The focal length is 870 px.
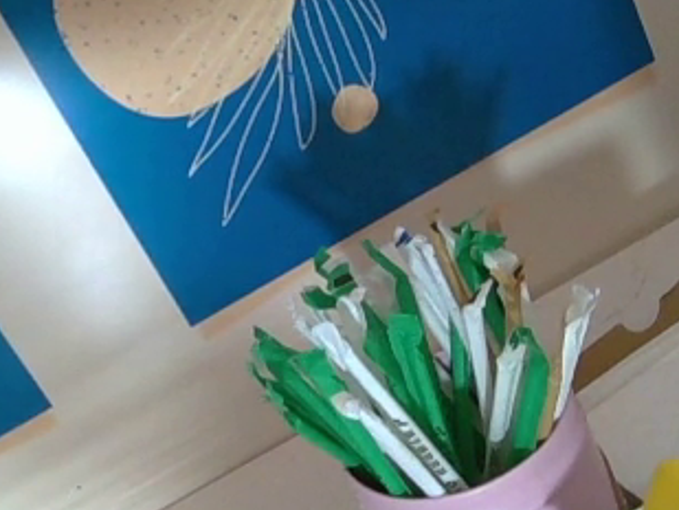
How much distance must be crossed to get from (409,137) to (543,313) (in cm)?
17.8

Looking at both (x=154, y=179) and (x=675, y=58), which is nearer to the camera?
(x=154, y=179)

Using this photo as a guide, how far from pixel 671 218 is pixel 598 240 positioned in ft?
0.21

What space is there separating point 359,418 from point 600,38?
0.46 m

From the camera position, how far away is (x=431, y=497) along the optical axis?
1.218 ft

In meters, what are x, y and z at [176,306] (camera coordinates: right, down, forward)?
(-0.125, 0.039, 0.658)

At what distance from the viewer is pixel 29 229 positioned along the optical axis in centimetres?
60.5

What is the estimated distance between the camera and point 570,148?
0.71 metres

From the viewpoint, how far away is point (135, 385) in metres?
0.67

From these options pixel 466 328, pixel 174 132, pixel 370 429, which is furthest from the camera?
pixel 174 132

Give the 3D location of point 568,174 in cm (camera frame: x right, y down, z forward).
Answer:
(17.8, -6.5, 71.9)

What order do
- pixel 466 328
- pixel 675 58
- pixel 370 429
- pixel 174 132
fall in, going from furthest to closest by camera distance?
pixel 675 58 > pixel 174 132 > pixel 466 328 > pixel 370 429

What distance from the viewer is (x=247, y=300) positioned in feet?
2.21

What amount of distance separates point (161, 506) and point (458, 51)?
43.0 centimetres

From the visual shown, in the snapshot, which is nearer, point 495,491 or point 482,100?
point 495,491

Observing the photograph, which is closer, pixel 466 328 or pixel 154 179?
pixel 466 328

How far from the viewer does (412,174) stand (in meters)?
0.68

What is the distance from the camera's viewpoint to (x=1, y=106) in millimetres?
570

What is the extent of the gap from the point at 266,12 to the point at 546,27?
0.708ft

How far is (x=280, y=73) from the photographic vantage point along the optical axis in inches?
24.54

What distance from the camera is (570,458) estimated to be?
379 mm

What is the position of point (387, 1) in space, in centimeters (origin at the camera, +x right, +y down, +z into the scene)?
(3.5, -18.5, 63.0)
